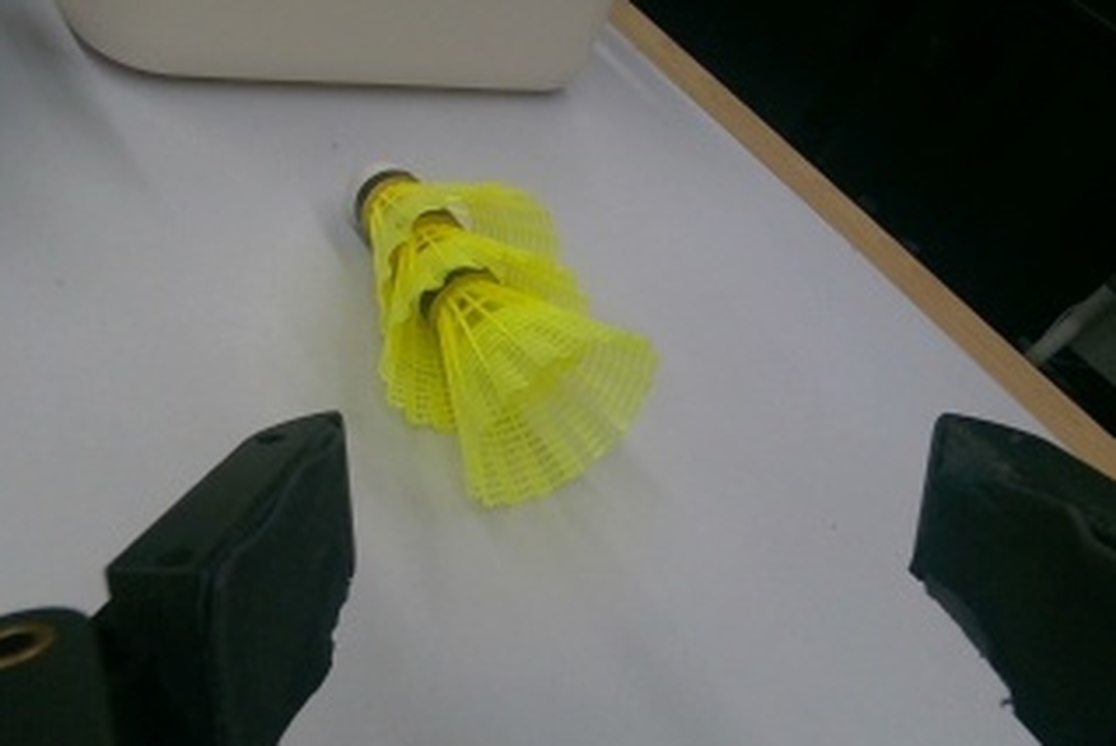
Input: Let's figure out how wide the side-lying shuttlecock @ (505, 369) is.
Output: 6.2 centimetres
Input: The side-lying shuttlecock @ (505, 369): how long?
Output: 12.4 centimetres
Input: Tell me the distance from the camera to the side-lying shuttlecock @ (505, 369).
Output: 19.7 centimetres
